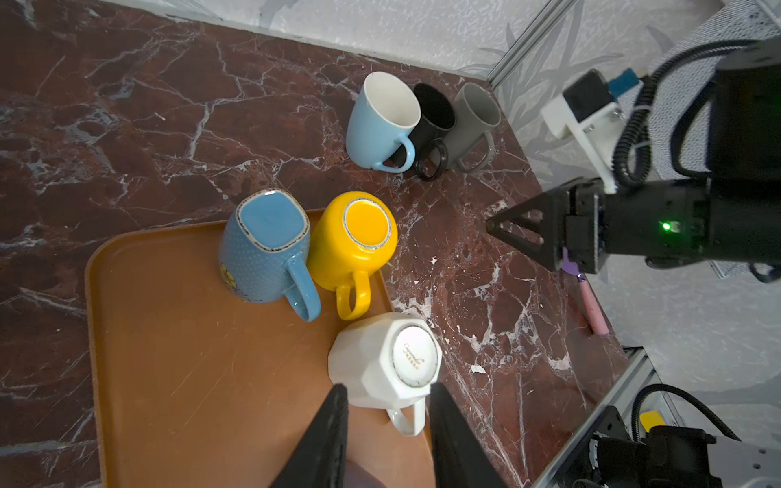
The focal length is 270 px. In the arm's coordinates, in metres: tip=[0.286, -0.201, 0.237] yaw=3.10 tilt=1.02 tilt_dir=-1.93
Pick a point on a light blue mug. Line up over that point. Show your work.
Light blue mug: pixel (264, 246)
Where the gripper would land: (283, 396)
Error right in the image ~ -0.046 m
Error up in the image ~ 0.096 m
Image right, in the arm's axes = (cos(yaw), sin(yaw)) = (cos(3.10), sin(3.10)) = (-0.999, 0.042)
Image up, in the arm's axes = (-sin(yaw), cos(yaw)) = (-0.042, -0.999)
Move = error right * image right + error up * image up = -0.046 * (-0.999, 0.042) + 0.096 * (-0.042, -0.999) = (0.042, -0.098) m
New position = tip + move = (0.286, -0.201) + (0.042, -0.098) = (0.328, -0.299) m
Length of the move = sqrt(0.042**2 + (-0.098)**2) = 0.107 m
Already lined up (within 0.02 m)? 0.107 >= 0.02, so no
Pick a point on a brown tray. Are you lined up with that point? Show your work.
Brown tray: pixel (212, 383)
Where the gripper would land: (283, 396)
Error right in the image ~ -0.062 m
Error up in the image ~ 0.010 m
Image right, in the arm's axes = (cos(yaw), sin(yaw)) = (cos(3.10), sin(3.10)) = (-0.999, 0.042)
Image up, in the arm's axes = (-sin(yaw), cos(yaw)) = (-0.042, -0.999)
Move = error right * image right + error up * image up = -0.062 * (-0.999, 0.042) + 0.010 * (-0.042, -0.999) = (0.062, -0.013) m
New position = tip + move = (0.286, -0.201) + (0.062, -0.013) = (0.348, -0.214) m
Length of the move = sqrt(0.062**2 + (-0.013)**2) = 0.063 m
Lined up (within 0.02 m)? 0.063 >= 0.02, so no
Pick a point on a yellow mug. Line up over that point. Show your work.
Yellow mug: pixel (354, 234)
Where the gripper would land: (283, 396)
Error right in the image ~ 0.027 m
Error up in the image ~ 0.126 m
Image right, in the arm's axes = (cos(yaw), sin(yaw)) = (cos(3.10), sin(3.10)) = (-0.999, 0.042)
Image up, in the arm's axes = (-sin(yaw), cos(yaw)) = (-0.042, -0.999)
Move = error right * image right + error up * image up = 0.027 * (-0.999, 0.042) + 0.126 * (-0.042, -0.999) = (-0.032, -0.125) m
New position = tip + move = (0.286, -0.201) + (-0.032, -0.125) = (0.254, -0.326) m
Length of the move = sqrt((-0.032)**2 + (-0.125)**2) = 0.129 m
Already lined up (within 0.02 m)? 0.129 >= 0.02, so no
